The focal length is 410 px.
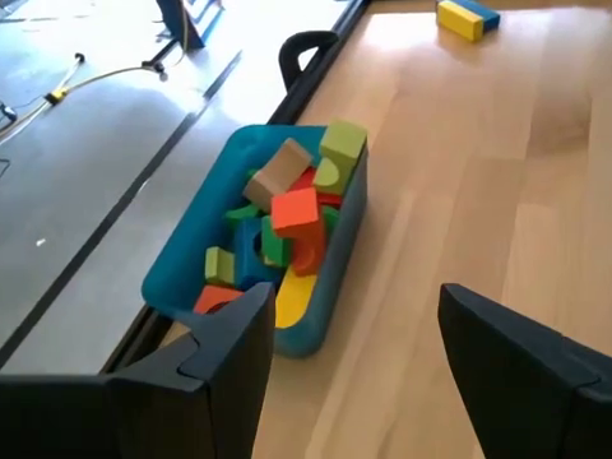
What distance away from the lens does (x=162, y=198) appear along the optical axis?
182.6 cm

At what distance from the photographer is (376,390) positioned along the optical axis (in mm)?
273

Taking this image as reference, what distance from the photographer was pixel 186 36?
2620mm

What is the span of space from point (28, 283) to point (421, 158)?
1840mm

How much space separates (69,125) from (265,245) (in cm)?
260.9

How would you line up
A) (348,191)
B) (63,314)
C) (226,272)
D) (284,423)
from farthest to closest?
(63,314)
(226,272)
(348,191)
(284,423)

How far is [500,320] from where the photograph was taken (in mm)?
80

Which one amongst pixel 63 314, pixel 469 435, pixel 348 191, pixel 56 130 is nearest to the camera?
pixel 469 435

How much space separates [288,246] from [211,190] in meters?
0.095

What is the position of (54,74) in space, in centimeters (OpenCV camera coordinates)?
(-179.3, -110.3, 293.7)

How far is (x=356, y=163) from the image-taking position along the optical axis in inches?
12.29

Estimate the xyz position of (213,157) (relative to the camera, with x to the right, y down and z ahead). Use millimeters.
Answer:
(-429, -334, 1924)

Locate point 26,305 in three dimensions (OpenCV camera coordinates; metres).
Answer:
(-1.114, 0.302, 1.634)

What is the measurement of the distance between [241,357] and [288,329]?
178 millimetres

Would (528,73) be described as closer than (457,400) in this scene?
No

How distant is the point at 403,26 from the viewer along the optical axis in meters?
0.548

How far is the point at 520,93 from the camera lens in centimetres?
41.6

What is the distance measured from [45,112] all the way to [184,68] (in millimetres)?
947

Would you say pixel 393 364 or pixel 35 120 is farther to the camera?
pixel 35 120

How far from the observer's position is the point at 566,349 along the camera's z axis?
0.067m

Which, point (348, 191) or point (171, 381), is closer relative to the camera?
point (171, 381)

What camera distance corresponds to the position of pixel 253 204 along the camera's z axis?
0.360 metres

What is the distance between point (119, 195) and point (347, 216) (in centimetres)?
184.3
